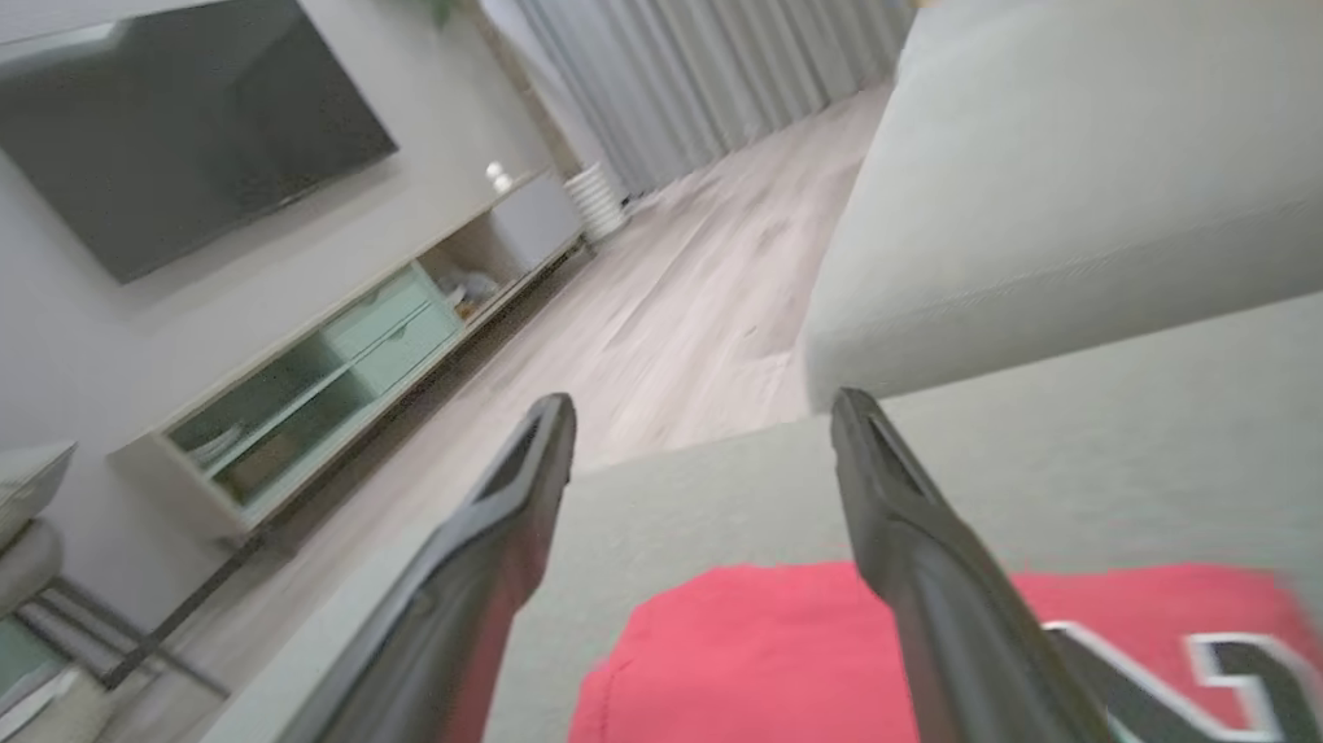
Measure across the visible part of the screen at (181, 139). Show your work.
True span ≈ 76.2 cm
Opposite edges: (123, 18), (227, 234)
Span in pixels = √((227 − 123)² + (234 − 18)²) = 240 px
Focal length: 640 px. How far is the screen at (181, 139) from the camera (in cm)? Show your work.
Distance from the camera = focal length × true span / span in pixels = 640 × 76.2 / 240 = 203.2 cm
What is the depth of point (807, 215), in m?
2.046
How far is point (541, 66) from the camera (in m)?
3.720
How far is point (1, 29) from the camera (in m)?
1.759
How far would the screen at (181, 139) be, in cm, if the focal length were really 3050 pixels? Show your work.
Distance from the camera = focal length × true span / span in pixels = 3050 × 76.2 / 240 = 968.4 cm
